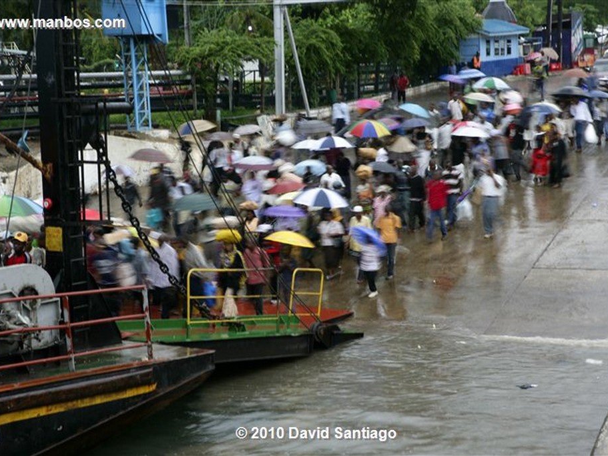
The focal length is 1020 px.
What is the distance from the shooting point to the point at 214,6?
40523mm

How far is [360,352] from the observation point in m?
14.8

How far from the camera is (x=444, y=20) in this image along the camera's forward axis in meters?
45.4

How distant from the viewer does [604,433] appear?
31.1ft

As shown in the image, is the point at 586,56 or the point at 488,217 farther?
the point at 586,56

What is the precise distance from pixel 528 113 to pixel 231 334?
1390 cm

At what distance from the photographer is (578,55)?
176 feet

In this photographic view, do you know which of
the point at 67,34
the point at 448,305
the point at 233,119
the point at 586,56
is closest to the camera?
the point at 67,34

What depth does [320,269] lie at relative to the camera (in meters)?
18.2

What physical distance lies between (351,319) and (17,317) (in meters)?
6.85

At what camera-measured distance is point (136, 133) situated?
2849cm

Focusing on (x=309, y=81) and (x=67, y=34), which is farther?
(x=309, y=81)

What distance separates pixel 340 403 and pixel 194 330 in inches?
102

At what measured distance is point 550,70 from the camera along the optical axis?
166 ft

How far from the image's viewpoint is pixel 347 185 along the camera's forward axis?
23.0 metres

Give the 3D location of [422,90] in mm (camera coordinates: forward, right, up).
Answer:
(46272, 5419, 6271)

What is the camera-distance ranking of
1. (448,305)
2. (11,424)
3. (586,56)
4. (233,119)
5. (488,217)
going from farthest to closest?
(586,56) → (233,119) → (488,217) → (448,305) → (11,424)

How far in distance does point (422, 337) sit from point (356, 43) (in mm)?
26168

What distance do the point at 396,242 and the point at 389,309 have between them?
85.0 inches

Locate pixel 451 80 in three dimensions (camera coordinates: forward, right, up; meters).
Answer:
(32.72, 4.76, 4.76)

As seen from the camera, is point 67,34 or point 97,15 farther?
point 97,15

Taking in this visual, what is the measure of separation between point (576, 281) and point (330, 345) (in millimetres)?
4915

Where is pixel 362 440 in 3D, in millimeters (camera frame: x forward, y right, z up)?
(11195, 648, -2340)
